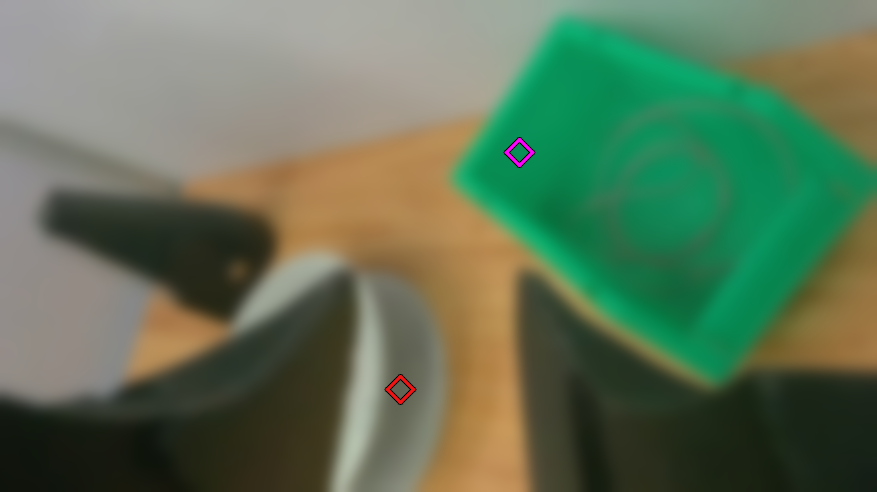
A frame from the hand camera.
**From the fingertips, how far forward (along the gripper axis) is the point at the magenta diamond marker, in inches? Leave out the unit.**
7.0

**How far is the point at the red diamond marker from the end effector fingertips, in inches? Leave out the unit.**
10.4

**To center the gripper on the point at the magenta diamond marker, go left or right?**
right

